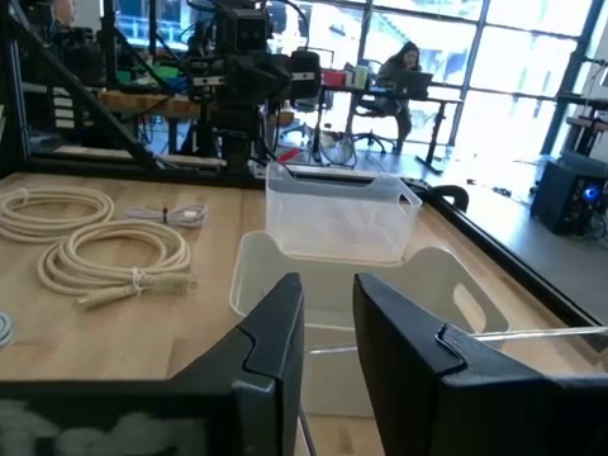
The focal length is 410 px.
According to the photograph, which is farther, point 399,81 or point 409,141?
point 409,141

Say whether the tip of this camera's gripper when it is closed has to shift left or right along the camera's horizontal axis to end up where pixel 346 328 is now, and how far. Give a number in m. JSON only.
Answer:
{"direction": "right", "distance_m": 0.029}

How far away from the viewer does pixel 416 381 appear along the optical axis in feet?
0.222

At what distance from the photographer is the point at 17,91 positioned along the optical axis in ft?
2.021

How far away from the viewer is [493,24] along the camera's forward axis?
427.1 centimetres

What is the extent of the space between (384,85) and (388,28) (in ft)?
2.591

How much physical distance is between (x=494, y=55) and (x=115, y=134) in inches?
185.64

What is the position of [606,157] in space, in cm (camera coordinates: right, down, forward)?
(258.0, -60.0, 353.1)

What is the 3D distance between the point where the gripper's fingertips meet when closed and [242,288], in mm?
258

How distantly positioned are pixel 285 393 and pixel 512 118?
5.294m

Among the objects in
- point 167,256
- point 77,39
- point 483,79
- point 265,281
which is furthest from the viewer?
point 483,79

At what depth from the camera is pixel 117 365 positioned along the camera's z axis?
309 millimetres

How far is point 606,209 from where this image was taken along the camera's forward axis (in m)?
3.228

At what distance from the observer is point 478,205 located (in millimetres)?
3651

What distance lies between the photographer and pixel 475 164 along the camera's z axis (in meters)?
4.652

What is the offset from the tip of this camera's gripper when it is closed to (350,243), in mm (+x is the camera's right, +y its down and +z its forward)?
(47, 1, 401)

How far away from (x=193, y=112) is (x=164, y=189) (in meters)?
1.053

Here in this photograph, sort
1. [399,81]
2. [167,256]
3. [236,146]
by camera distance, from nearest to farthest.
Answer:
1. [167,256]
2. [236,146]
3. [399,81]

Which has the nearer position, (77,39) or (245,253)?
(245,253)

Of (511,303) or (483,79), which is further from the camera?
(483,79)

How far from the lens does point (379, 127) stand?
14.725 feet

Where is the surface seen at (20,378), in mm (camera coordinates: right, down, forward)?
(-199, 106, 286)

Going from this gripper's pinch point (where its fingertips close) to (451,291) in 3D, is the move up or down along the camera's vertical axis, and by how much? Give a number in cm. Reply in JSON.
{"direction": "down", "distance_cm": 3.8}

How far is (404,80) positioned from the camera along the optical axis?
3.913 metres

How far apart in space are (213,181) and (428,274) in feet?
1.465

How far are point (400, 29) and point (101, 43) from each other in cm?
339.0

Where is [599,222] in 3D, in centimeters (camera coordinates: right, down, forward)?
(231.9, -4.4, 324.6)
